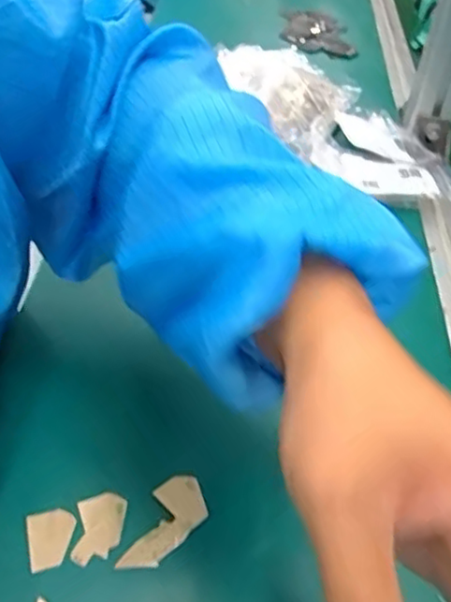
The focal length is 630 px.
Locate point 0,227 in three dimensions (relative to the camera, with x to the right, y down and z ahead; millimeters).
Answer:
(-101, -33, 288)

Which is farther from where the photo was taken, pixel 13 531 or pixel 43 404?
pixel 43 404

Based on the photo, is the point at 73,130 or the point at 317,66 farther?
the point at 317,66

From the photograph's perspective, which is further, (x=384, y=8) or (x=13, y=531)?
(x=384, y=8)

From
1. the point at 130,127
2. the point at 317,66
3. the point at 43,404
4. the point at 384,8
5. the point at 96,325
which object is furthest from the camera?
the point at 384,8

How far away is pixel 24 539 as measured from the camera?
0.328 metres

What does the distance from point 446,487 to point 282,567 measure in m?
0.169

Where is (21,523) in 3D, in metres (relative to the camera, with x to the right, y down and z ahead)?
(-0.105, 0.115, 0.333)

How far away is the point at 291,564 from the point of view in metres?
0.318

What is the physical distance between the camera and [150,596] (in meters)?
0.312

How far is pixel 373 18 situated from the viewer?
0.894 metres

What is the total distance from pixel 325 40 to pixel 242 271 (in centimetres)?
66.4

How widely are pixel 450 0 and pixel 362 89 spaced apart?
5.56 inches

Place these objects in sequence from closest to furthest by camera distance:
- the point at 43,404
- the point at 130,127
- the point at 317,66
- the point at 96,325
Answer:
the point at 130,127 < the point at 43,404 < the point at 96,325 < the point at 317,66

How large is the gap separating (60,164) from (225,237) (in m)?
0.124

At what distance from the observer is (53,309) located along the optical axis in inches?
17.12

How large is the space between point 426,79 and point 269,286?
459mm

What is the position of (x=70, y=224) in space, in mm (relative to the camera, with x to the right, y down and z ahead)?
(-86, -43, 355)

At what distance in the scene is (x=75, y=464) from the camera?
0.360 metres

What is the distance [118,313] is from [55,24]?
206 millimetres

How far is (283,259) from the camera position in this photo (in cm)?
21.6

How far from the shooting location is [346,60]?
2.481 ft

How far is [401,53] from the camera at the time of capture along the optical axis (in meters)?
0.800
